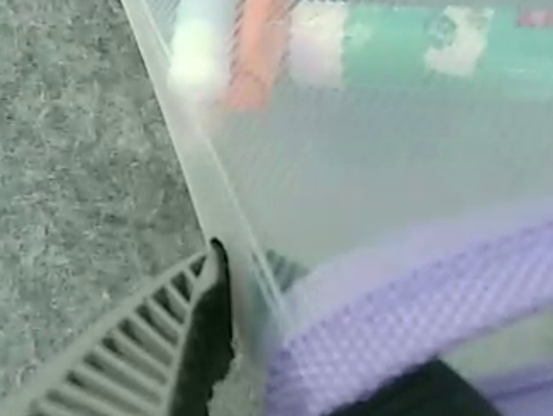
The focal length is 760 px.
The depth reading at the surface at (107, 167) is 253 mm.
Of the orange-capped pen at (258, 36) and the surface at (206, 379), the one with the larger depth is the orange-capped pen at (258, 36).
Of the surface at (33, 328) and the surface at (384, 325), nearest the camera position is the surface at (384, 325).
